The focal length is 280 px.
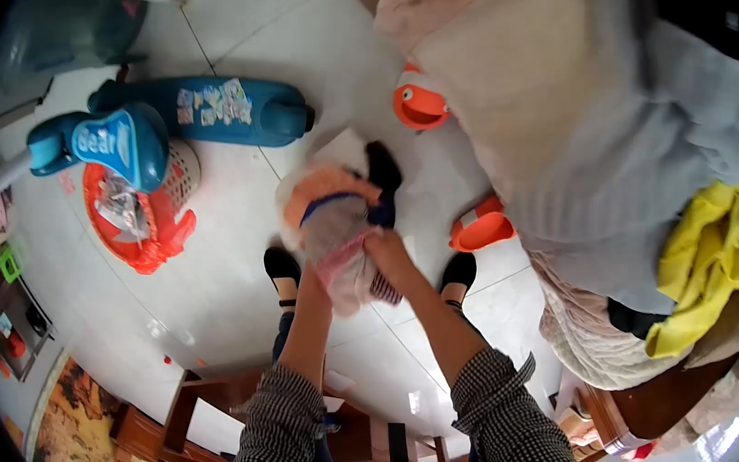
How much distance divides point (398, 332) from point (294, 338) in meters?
0.503

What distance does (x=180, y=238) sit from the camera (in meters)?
0.436

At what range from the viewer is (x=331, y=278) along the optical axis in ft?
1.213

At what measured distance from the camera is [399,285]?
0.359 m

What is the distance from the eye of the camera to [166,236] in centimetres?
39.7

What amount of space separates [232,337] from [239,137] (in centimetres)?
60.3

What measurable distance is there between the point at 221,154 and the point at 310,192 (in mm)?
299

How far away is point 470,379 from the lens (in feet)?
0.885

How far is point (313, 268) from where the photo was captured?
0.372 m

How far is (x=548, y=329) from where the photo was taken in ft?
1.752

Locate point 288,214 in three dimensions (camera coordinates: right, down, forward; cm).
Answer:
(-11.7, -2.3, 39.7)

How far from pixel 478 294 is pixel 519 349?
1.501 ft

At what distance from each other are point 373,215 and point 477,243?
32.4 centimetres

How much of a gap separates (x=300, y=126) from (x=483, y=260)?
1.671ft

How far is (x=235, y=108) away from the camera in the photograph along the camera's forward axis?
42.8 cm

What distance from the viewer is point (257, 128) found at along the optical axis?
44.3cm

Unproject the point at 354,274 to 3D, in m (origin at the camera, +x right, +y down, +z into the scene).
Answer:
(-0.021, 0.060, 0.383)

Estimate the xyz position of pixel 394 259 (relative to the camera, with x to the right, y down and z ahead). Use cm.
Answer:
(3.1, 3.6, 35.8)
